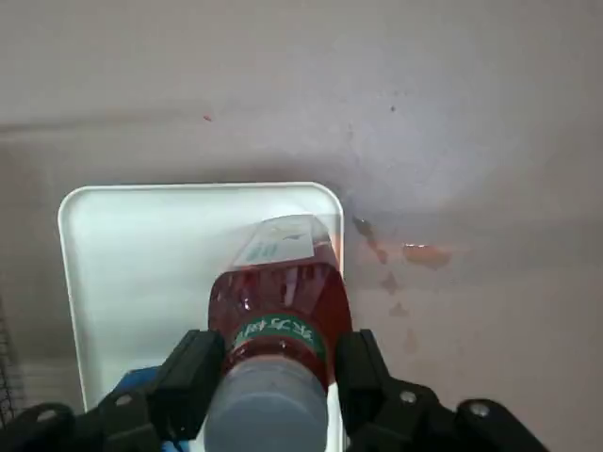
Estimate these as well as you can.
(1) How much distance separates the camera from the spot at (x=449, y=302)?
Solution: 0.367 m.
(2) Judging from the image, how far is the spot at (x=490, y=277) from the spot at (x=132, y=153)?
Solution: 0.367 m.
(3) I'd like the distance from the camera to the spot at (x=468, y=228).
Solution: 0.353 m.
